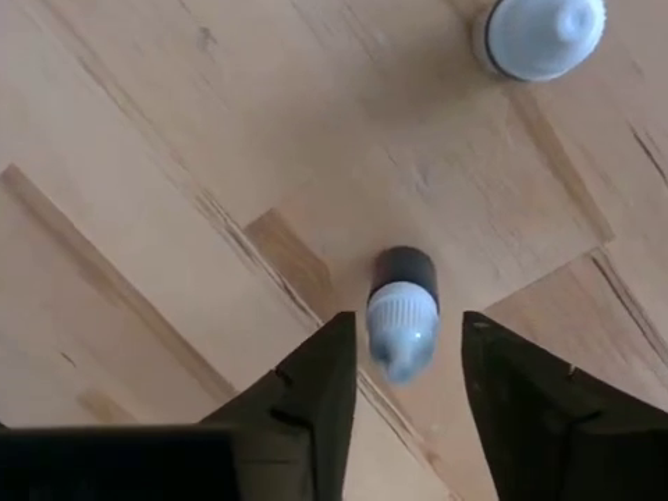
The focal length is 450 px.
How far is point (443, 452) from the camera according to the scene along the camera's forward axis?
0.159 meters

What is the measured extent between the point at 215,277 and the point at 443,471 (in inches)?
4.21

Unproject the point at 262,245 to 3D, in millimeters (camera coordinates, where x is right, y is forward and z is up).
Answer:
(-21, 139, 1)

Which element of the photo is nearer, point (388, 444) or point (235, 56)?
point (235, 56)

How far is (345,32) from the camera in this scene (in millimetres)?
113

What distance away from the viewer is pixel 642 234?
0.119m

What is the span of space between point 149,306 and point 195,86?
0.074 metres

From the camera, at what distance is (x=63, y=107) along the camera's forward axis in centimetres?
13.3

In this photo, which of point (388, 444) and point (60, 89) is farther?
point (388, 444)

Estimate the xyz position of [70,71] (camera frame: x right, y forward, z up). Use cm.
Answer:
(-7.2, 12.9, 4.9)

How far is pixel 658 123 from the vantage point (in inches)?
4.25

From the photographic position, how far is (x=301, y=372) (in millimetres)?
74

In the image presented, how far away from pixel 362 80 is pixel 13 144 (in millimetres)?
106

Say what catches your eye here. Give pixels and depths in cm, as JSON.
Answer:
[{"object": "small dark bottle", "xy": [401, 311], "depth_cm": 10.3}]

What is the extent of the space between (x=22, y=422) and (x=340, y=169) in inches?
6.49

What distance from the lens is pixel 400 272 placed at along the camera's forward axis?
0.384ft

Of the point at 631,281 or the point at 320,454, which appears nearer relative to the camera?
the point at 320,454

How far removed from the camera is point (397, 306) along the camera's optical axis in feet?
0.343
